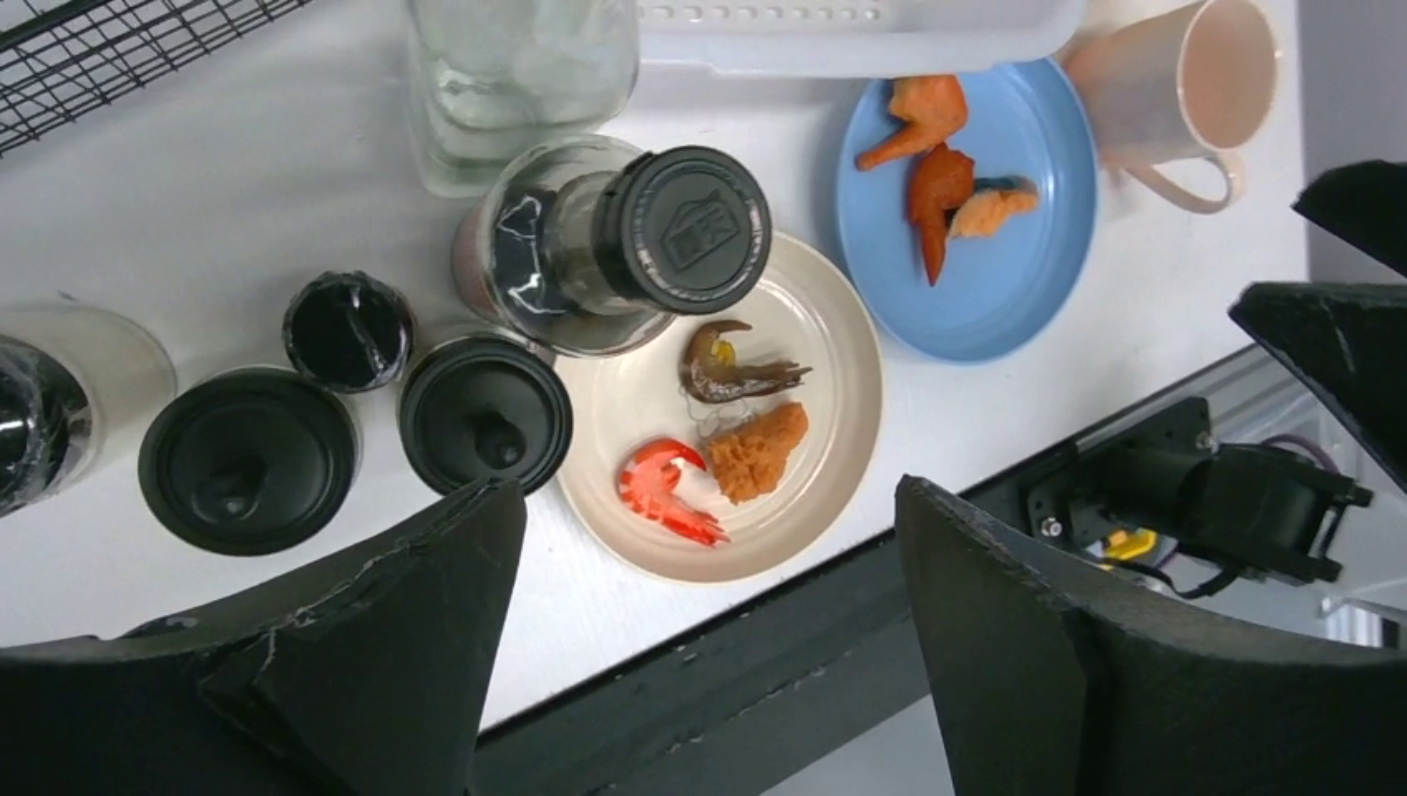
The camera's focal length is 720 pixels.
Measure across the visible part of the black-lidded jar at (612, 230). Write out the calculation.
True span ≈ 5.9 cm
Edge pixels: (612, 140), (612, 354)
Apparent span = 354 - 140 = 214 px
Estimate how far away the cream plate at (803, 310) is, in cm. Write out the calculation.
True span ≈ 19.5 cm
Edge pixels: (578, 514), (877, 343)
Apparent span = √((877 - 578)² + (514 - 343)²) = 344 px
Distance = focal length · true span / apparent span = 720 · 19.5 / 344 = 40.8 cm
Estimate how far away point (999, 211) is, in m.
0.45
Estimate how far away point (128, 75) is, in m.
0.29
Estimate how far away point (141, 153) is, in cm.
29.6
